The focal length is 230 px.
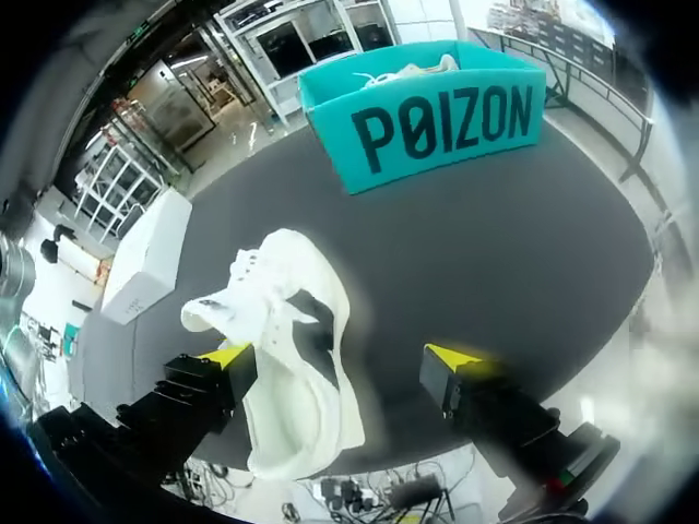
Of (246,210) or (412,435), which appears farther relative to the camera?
(246,210)

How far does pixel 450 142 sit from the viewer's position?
0.280 m

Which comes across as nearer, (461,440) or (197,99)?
(461,440)

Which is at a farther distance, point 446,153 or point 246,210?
point 246,210

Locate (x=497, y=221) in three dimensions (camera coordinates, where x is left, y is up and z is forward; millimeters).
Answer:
(-206, 58, 251)

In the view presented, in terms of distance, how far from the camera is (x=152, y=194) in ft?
8.599

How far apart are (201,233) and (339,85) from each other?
1.552ft

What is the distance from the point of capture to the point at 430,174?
1.054 ft

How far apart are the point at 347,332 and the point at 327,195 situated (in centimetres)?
22.6

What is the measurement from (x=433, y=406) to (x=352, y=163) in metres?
0.318

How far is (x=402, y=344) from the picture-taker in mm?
232

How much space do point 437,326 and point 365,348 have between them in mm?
83

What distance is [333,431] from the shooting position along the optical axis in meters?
0.152

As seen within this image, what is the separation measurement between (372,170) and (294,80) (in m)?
2.688

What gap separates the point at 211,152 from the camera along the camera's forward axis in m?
2.999

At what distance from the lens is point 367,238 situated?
0.308m

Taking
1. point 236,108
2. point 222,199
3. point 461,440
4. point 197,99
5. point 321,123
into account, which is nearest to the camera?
point 461,440

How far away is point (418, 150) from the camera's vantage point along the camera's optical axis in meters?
0.291

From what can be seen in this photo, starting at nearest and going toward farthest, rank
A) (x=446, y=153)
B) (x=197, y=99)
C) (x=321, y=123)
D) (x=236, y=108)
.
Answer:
(x=321, y=123) → (x=446, y=153) → (x=197, y=99) → (x=236, y=108)

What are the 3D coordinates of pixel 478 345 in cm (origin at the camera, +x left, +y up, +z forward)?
(-14.4, -8.5, 20.1)

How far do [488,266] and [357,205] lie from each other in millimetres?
205

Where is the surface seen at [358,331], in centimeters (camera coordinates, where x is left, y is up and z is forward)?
(-1.9, -7.6, 25.6)

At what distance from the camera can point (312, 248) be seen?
0.929ft
